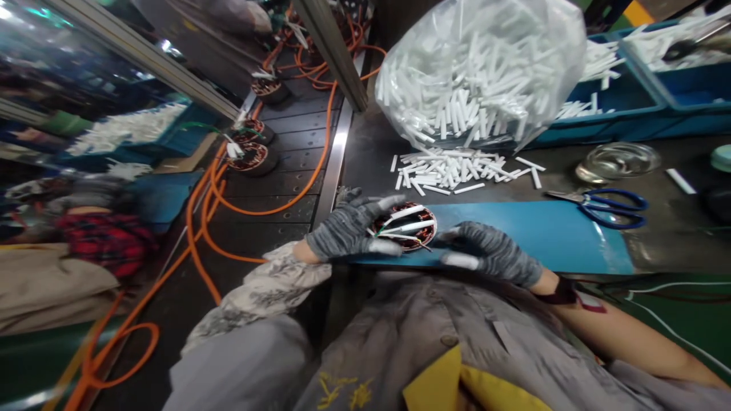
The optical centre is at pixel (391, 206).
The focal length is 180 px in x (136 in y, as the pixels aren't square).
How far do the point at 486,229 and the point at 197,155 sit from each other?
96.2 centimetres

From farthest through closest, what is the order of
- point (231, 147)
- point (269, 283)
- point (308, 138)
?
point (308, 138)
point (231, 147)
point (269, 283)

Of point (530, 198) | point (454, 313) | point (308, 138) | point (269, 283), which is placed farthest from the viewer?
point (308, 138)

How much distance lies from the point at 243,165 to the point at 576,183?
0.810 metres

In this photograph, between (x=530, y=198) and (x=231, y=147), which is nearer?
(x=530, y=198)

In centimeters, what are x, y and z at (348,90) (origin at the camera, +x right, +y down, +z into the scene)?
(-11.6, -41.3, 48.0)

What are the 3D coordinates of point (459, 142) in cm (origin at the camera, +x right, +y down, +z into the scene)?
(13.4, -16.6, 35.0)

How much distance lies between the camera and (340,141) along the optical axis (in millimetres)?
521

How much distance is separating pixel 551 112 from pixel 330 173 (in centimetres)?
46.9

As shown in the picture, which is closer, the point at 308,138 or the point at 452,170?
the point at 452,170

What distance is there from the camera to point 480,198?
36.4cm

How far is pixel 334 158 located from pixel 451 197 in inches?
13.66

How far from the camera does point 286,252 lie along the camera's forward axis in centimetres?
25.2

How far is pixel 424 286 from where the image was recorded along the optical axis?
0.370m

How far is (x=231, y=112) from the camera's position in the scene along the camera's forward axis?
679 mm

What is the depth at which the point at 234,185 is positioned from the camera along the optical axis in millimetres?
569

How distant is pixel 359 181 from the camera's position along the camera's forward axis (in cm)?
45.2

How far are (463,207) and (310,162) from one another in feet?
1.481

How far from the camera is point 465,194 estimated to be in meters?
0.373

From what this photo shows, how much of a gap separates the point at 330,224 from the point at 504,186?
35.1cm

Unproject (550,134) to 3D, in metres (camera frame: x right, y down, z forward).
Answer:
(0.305, -0.183, 0.343)

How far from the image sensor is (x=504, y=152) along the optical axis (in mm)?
390

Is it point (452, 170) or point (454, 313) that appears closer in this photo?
point (454, 313)
